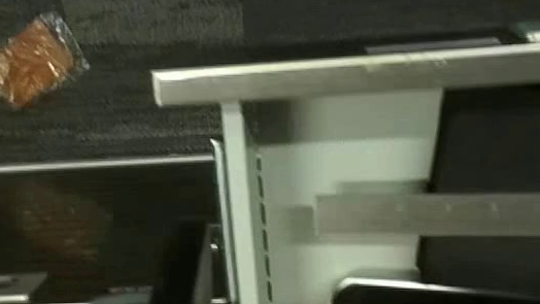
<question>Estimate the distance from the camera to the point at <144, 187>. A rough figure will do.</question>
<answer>1.05 metres.</answer>
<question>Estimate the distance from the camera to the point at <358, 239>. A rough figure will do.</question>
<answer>0.47 metres.</answer>
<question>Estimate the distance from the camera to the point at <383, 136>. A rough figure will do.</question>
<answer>0.45 metres.</answer>
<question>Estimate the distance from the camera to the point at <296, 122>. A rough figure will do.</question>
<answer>0.46 metres.</answer>
